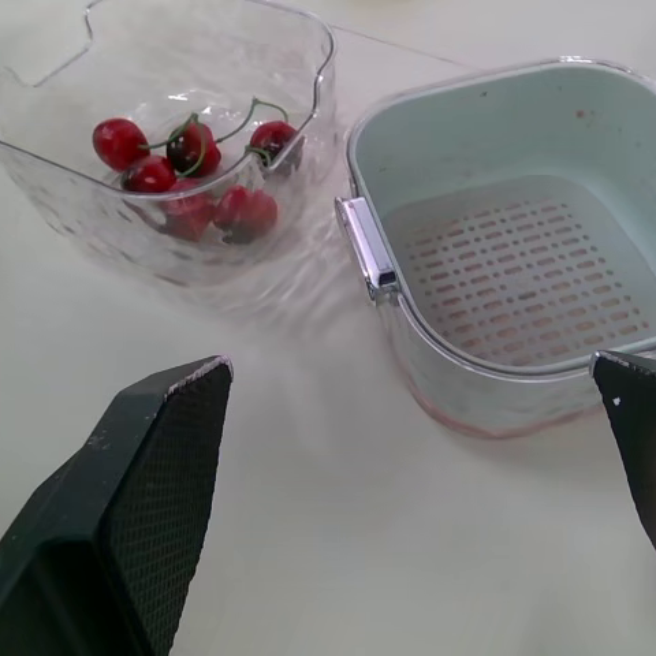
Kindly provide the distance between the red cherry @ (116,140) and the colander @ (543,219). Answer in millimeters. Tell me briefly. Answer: approx 234 millimeters
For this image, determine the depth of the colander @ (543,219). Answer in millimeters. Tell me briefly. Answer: Roughly 290 millimeters.
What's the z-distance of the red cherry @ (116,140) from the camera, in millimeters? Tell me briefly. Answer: The red cherry @ (116,140) sits about 286 millimeters away.
